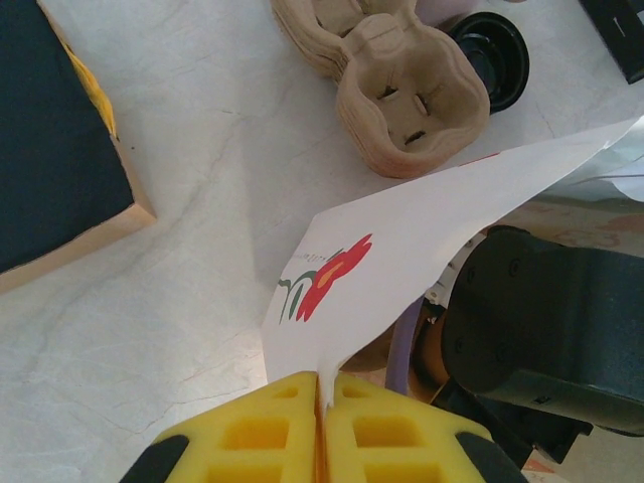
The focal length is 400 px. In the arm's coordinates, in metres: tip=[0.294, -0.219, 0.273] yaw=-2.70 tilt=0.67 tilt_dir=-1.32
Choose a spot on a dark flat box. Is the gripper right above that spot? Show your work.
Dark flat box: pixel (51, 131)
Going straight down, the gripper lands at: (273, 344)
Offset right in the image ~ -0.175 m
Offset up in the image ~ 0.163 m
Image right, in the arm's axes = (cos(yaw), sin(yaw)) = (cos(-2.70), sin(-2.70)) = (-0.904, -0.427)
Image up, in the arm's axes = (-sin(yaw), cos(yaw)) = (0.427, -0.904)
Move = offset right * image right + offset up * image up = -0.175 * (-0.904, -0.427) + 0.163 * (0.427, -0.904) = (0.228, -0.073) m
Goal = tip + move = (0.294, -0.219) + (0.228, -0.073) = (0.522, -0.292) m
Distance to move = sqrt(0.228**2 + (-0.073)**2) = 0.239 m
Lined up (within 0.02 m)? 0.239 >= 0.02, so no
